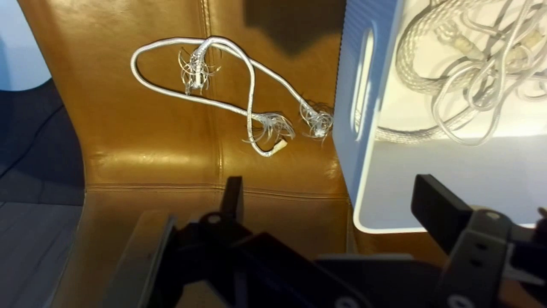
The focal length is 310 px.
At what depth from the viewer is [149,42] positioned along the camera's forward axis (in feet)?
1.317

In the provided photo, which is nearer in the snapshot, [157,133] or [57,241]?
[157,133]

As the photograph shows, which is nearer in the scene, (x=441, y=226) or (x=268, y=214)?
(x=441, y=226)

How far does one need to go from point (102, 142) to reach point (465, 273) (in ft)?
1.660

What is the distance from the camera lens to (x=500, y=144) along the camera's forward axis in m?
0.444

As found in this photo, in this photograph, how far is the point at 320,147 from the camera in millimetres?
472

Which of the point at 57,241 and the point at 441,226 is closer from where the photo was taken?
the point at 441,226

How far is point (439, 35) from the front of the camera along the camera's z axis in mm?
368

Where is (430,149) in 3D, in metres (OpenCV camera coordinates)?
(0.218, -0.006, 0.434)

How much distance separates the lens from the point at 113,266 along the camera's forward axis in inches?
16.61

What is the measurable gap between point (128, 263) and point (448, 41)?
1.353 ft

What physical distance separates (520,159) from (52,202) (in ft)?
5.940

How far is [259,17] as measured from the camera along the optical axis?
38.0 centimetres

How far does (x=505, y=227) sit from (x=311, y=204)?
0.389 m

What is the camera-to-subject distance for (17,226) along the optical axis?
1411 mm

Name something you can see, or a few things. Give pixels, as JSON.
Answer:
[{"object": "white bin", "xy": [363, 192]}, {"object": "thin white rope", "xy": [250, 85]}]

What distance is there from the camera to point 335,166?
48.4 centimetres

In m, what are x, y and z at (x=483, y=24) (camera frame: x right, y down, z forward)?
(0.245, -0.151, 0.365)
